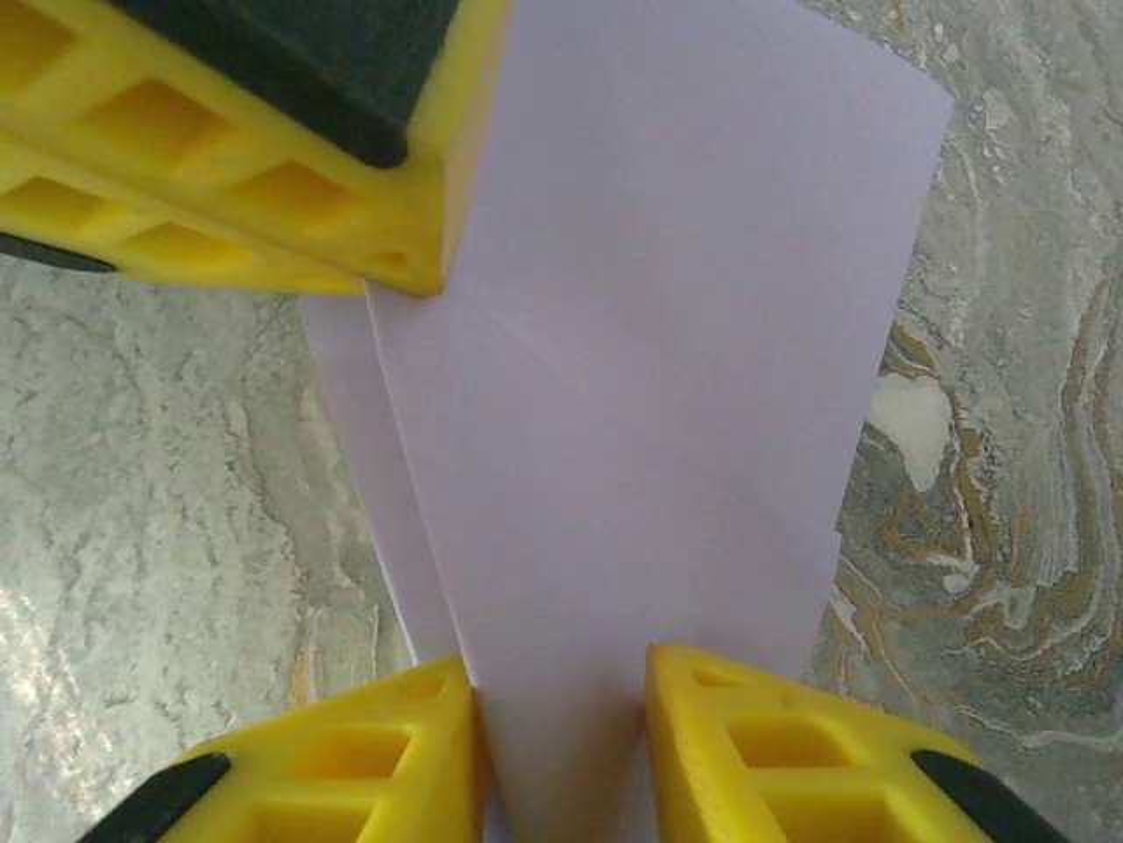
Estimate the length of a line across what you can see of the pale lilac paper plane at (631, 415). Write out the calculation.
Real span: about 9.5 cm
Opposite edges: (311, 335), (849, 470)
Span in pixels = sqrt((849 - 311)^2 + (470 - 335)^2) = 555 px
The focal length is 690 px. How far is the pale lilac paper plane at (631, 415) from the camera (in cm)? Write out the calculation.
Depth = focal length * real span / span in pixels = 690 * 9.5 / 555 = 11.8 cm
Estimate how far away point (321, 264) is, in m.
0.076
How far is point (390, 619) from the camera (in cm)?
10.4
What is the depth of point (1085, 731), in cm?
11.5
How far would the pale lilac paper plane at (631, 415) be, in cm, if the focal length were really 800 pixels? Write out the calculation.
Depth = focal length * real span / span in pixels = 800 * 9.5 / 555 = 13.7 cm
